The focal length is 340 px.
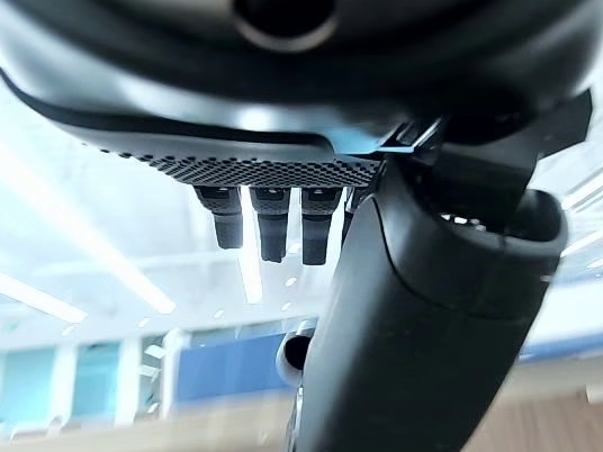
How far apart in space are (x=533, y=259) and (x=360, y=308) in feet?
0.09

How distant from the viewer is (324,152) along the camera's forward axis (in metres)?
0.07

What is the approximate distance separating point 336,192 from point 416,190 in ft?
0.24

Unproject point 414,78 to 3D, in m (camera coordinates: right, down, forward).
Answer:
(0.017, -0.022, 0.051)

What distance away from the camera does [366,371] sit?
0.204 feet

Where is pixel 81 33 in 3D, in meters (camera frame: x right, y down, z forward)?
(-0.032, -0.028, 0.051)

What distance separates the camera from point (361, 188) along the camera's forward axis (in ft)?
0.33

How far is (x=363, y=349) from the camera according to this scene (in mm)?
61

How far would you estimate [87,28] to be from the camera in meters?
0.05

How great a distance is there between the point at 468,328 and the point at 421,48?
0.04 metres

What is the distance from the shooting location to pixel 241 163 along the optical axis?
0.08 meters

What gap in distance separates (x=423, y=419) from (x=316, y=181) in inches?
2.40

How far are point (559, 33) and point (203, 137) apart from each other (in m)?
0.06

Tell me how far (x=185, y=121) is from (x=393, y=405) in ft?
0.22

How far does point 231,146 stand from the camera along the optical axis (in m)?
0.07

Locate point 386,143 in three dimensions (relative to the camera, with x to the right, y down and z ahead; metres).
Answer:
(0.015, -0.015, 0.062)

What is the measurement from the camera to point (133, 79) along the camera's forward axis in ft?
0.19

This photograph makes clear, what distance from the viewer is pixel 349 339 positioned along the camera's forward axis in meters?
0.06
